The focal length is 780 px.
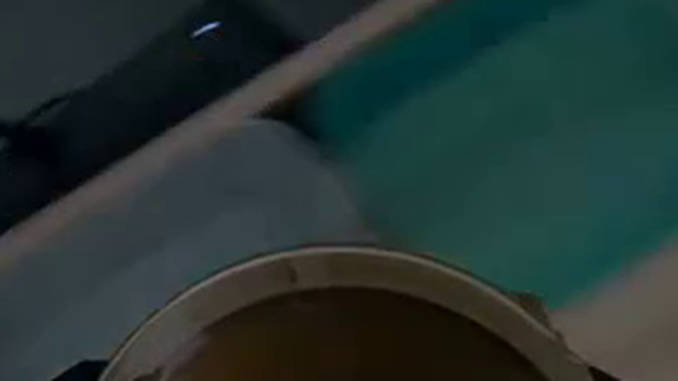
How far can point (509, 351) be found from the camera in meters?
0.083

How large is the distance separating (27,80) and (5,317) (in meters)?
1.079

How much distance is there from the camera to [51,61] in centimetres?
132.4

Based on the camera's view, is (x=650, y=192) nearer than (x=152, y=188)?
No

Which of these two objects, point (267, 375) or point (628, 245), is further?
point (628, 245)

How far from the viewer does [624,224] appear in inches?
14.87

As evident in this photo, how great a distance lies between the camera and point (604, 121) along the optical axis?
0.390 meters

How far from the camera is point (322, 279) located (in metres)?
0.083

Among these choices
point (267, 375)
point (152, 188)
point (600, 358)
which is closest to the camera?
point (267, 375)

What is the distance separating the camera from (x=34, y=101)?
1.305 meters

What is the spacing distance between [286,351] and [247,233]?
297 millimetres

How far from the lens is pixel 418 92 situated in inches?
15.43

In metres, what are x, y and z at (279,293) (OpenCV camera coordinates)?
(-0.007, 0.011, 0.083)

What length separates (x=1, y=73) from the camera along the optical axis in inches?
52.01

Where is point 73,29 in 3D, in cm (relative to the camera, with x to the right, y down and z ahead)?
(-46.4, -28.0, 133.9)

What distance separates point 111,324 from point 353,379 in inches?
12.32

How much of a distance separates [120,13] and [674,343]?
117.7cm

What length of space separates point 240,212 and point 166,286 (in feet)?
0.170

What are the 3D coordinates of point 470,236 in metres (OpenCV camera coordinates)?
(0.062, 0.022, 0.379)

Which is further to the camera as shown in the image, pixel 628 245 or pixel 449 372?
pixel 628 245

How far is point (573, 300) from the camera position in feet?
1.214

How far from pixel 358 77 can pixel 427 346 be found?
0.278m

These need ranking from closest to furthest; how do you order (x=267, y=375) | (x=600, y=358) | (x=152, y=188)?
1. (x=267, y=375)
2. (x=152, y=188)
3. (x=600, y=358)
